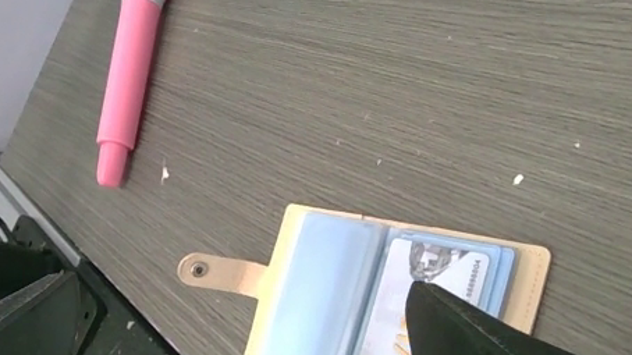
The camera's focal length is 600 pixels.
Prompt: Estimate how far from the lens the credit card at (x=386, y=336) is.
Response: 11.8 inches

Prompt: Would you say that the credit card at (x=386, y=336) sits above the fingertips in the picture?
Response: no

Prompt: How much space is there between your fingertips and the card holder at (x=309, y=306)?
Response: 7.5 inches

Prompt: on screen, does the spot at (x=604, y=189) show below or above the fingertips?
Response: above

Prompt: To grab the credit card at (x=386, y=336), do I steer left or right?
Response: right

